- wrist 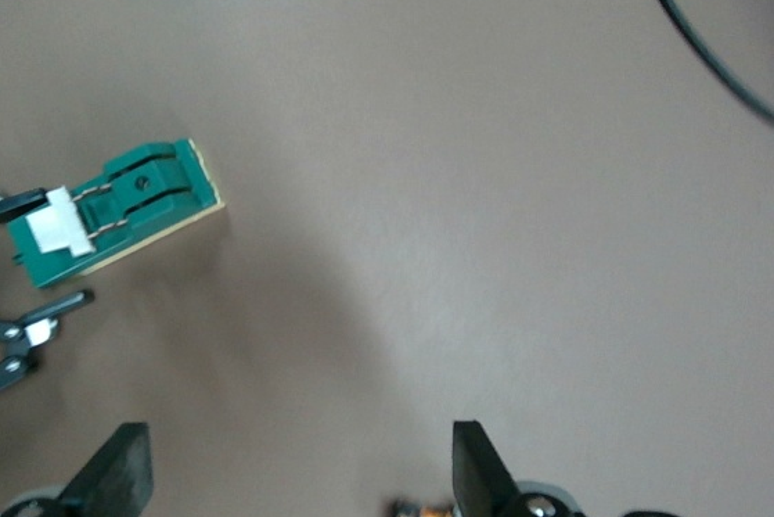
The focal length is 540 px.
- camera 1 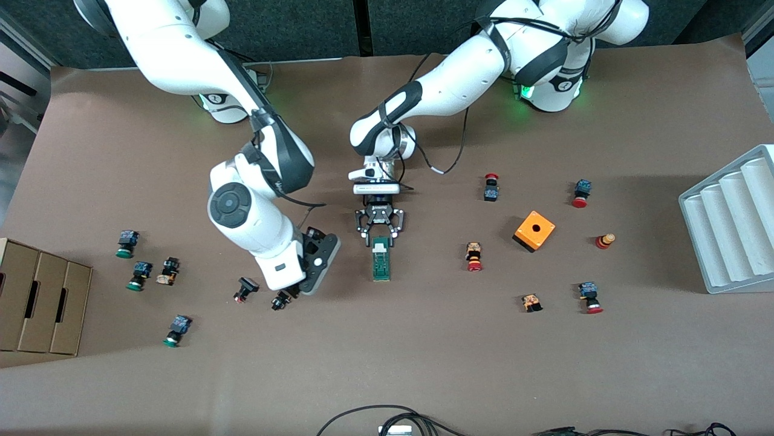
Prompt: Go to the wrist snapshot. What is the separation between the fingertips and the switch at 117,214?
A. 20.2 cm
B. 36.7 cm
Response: A

